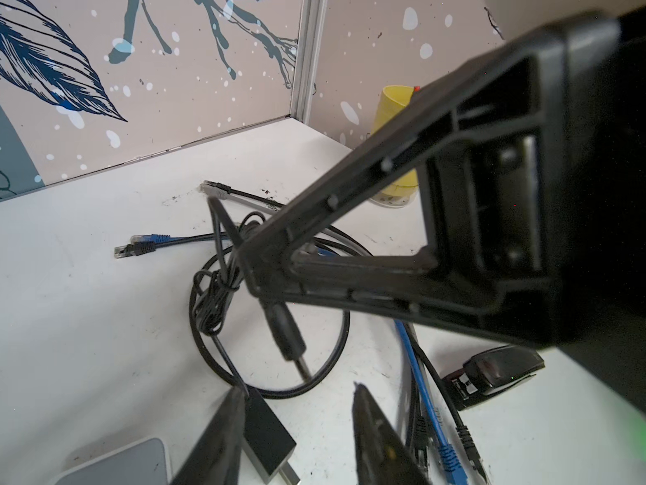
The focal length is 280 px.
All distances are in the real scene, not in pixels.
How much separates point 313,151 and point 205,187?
10.18 inches

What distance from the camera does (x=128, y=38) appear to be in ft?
1.280

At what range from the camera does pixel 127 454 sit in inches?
6.99

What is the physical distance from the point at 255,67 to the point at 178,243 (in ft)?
1.458

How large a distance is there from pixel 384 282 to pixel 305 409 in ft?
0.689

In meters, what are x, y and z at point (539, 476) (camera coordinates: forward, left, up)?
(0.257, -0.181, -0.185)

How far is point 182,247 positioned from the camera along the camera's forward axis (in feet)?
1.103

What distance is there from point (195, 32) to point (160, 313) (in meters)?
0.458

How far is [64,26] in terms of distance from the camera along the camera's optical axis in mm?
329

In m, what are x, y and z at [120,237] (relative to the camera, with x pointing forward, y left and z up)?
(0.325, 0.254, 0.006)

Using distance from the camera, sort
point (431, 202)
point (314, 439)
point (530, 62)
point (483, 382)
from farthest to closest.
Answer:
point (483, 382) > point (314, 439) > point (431, 202) > point (530, 62)

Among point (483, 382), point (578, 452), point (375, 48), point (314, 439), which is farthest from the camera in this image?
point (375, 48)

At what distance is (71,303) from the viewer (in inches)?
10.07

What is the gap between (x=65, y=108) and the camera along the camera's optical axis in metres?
0.366

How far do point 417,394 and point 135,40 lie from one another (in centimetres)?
57.9

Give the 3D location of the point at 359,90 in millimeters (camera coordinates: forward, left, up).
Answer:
(644, -79, 325)

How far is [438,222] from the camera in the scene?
0.286 feet

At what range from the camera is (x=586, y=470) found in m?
0.270

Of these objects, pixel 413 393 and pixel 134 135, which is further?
pixel 134 135

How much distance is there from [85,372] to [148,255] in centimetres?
13.0

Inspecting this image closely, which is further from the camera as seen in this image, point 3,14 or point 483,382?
point 3,14

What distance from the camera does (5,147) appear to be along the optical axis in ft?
1.085

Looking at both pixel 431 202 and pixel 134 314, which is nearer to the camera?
pixel 431 202
